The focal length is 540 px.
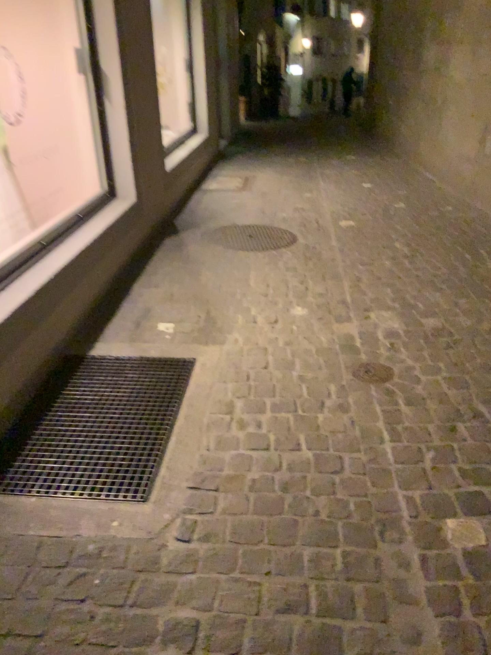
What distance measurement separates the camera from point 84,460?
1.94m

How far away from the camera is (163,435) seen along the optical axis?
80.8 inches

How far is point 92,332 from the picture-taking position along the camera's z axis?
2781mm

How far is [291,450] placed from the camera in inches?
77.1

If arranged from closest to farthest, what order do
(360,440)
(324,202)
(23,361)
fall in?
(360,440) < (23,361) < (324,202)

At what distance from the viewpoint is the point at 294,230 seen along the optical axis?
4188 millimetres

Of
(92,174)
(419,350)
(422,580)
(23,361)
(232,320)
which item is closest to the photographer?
(422,580)

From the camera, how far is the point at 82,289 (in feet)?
9.61

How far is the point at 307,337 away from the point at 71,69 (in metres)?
2.34

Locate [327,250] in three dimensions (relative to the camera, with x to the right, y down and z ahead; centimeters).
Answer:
(58, -48, 378)

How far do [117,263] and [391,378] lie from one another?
6.31 feet

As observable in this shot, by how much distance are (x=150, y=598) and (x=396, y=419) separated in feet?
3.65

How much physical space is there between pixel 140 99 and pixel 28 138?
32.5 inches

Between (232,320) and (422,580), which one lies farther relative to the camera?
(232,320)

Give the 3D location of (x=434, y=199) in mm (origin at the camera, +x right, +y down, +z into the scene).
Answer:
(1652, -1048, 4711)

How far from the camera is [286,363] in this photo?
2479 millimetres

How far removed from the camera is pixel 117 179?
149 inches

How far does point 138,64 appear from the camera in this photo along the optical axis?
3.73m

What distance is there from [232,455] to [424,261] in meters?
2.16

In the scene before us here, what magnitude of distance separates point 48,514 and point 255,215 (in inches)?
129

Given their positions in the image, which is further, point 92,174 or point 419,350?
point 92,174

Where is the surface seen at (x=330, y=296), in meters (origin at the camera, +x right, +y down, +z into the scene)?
(0.49, -0.14, 3.12)

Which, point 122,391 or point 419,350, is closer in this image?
point 122,391
